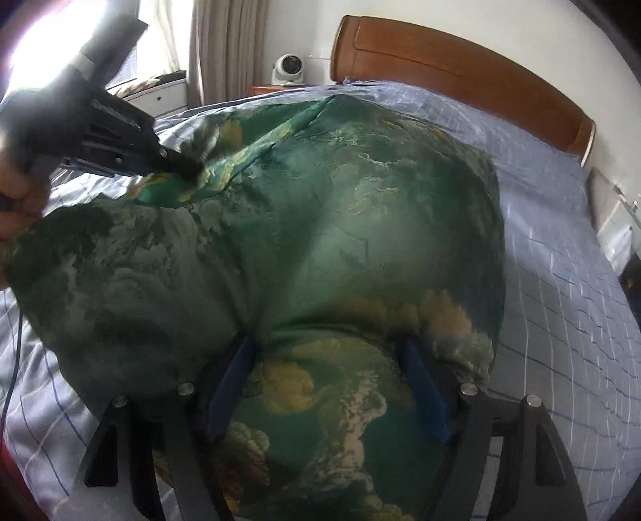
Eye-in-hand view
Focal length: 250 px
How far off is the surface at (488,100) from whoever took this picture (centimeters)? 93.5 cm
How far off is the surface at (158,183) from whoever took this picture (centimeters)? 12.4 cm
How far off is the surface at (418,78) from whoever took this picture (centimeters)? 106.3 cm
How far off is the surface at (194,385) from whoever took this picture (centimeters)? 6.9 cm
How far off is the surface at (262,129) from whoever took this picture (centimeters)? 15.1 cm
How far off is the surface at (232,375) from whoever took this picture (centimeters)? 7.8 cm
